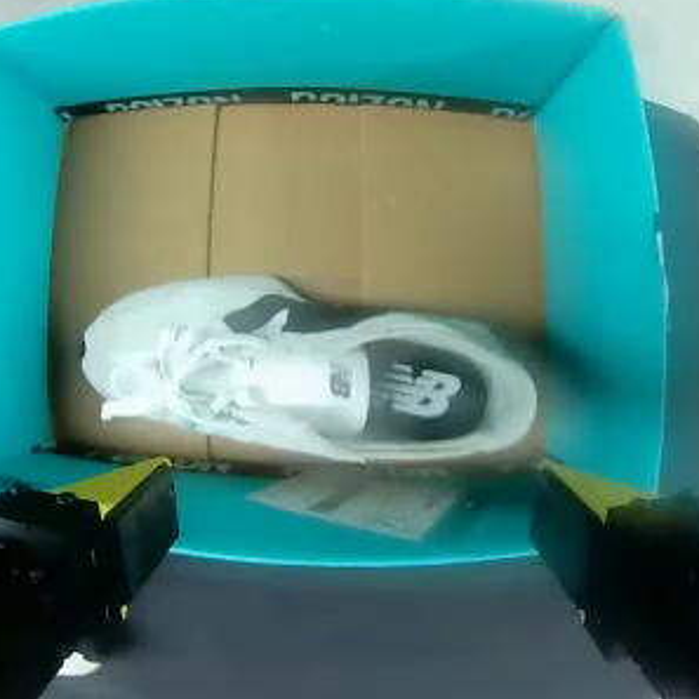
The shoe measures 8.6 cm across.
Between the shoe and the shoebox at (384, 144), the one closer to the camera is the shoe.
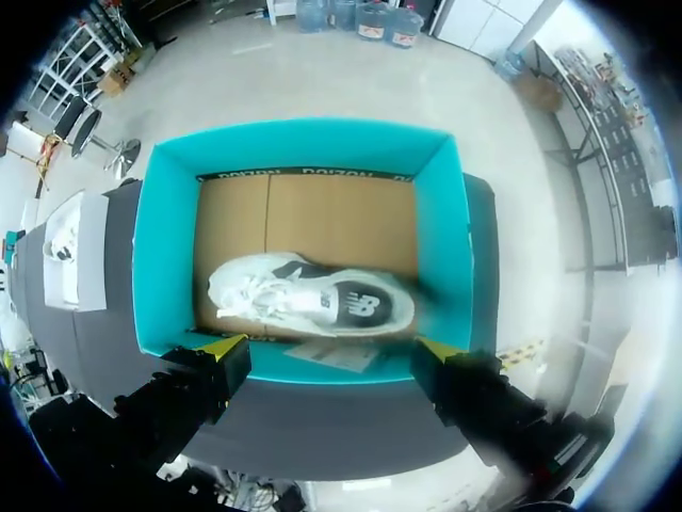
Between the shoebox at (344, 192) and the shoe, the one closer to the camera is the shoe.
